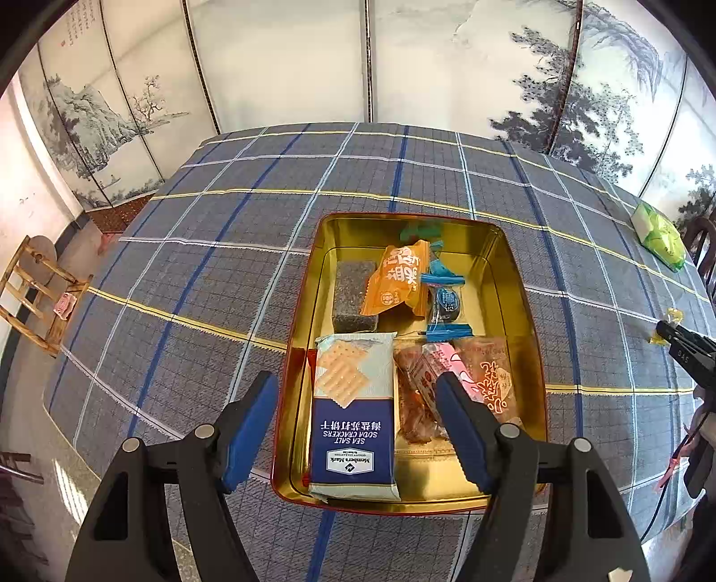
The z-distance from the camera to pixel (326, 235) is 25.2 cm.
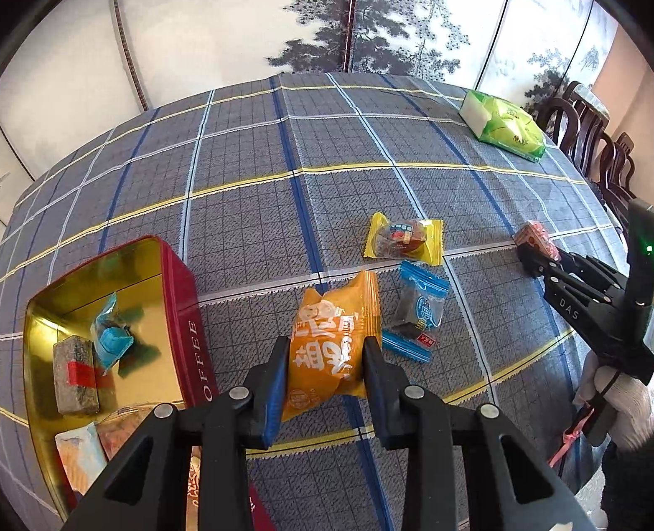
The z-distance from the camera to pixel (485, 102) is 26.7 cm.
